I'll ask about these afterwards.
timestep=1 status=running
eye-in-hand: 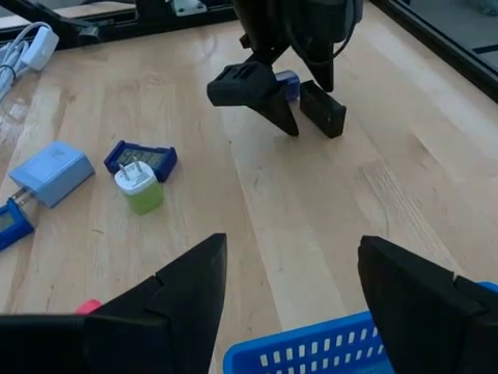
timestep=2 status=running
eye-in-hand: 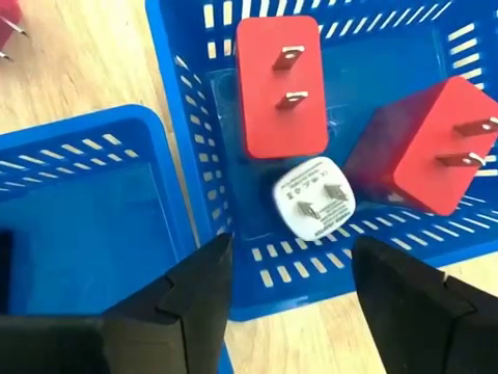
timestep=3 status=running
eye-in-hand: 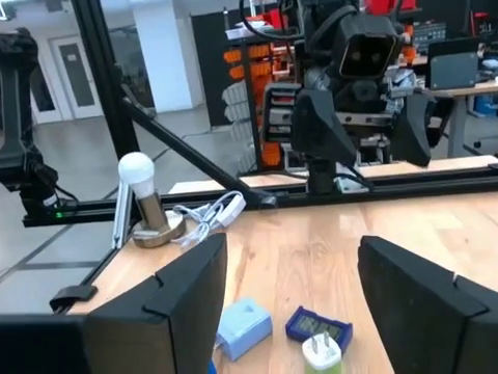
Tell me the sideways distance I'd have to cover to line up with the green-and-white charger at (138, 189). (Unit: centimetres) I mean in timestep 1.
Left 11.1 cm.
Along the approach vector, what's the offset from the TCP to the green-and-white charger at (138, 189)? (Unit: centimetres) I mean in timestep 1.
16.4 cm.
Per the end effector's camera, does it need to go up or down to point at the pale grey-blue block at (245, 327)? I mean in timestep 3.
Down.
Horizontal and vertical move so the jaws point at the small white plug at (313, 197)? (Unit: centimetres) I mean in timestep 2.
Right 1.0 cm / up 0.8 cm.
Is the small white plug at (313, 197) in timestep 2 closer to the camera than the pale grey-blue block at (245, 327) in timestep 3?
Yes.
